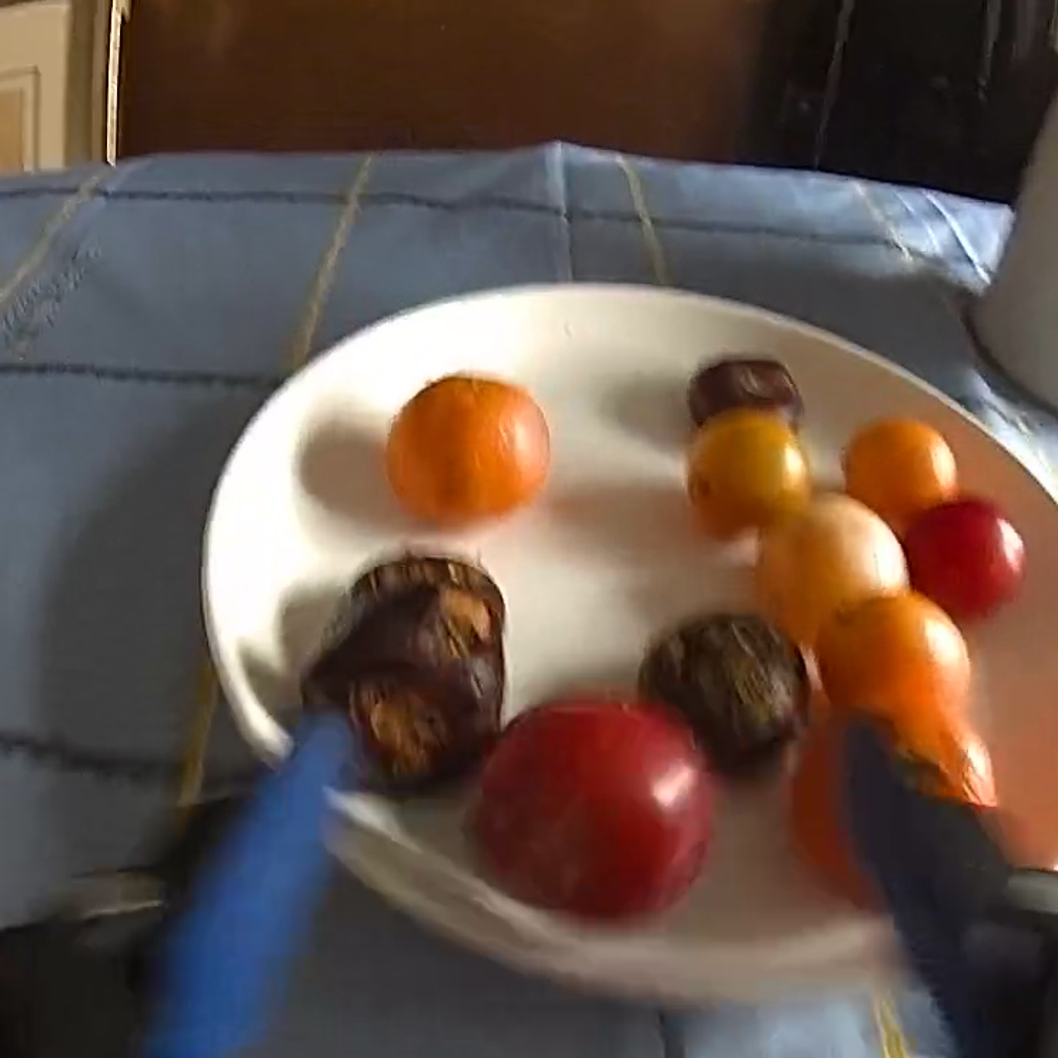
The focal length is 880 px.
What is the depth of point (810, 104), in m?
1.03
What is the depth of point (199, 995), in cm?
6.5
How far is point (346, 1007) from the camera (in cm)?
15.5
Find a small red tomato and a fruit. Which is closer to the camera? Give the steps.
Small red tomato: at (593, 814), depth ≈ 16.1 cm
Fruit: at (466, 454), depth ≈ 23.2 cm
Depths: 16.1 < 23.2
Closer to the camera: small red tomato
